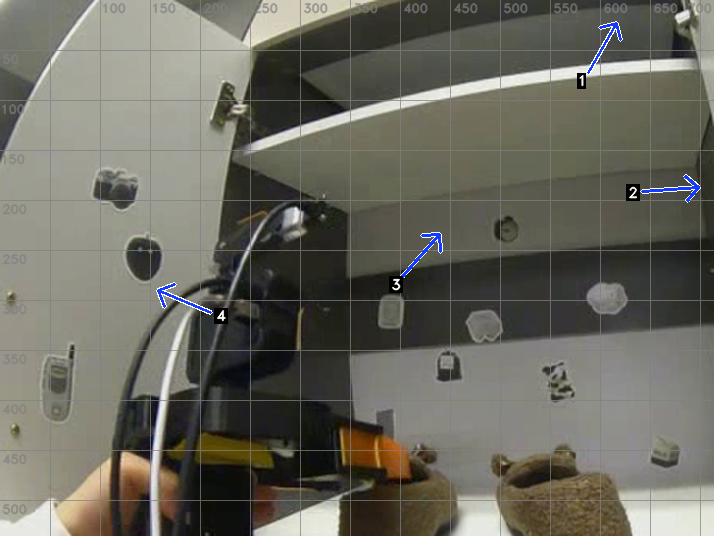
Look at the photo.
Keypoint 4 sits 17 in from the camera.
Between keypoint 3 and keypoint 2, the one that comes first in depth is keypoint 2.
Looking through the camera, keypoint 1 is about 19 in away.
